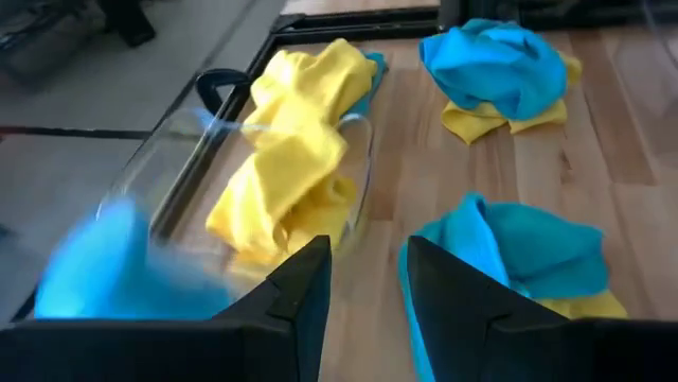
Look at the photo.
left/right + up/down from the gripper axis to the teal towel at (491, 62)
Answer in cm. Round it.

Right 17 cm, then up 6 cm.

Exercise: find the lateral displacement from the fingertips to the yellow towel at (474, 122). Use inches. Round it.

Right 6 in.

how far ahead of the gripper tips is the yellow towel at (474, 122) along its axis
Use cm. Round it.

35 cm.

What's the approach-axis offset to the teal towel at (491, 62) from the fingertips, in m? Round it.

0.34 m.

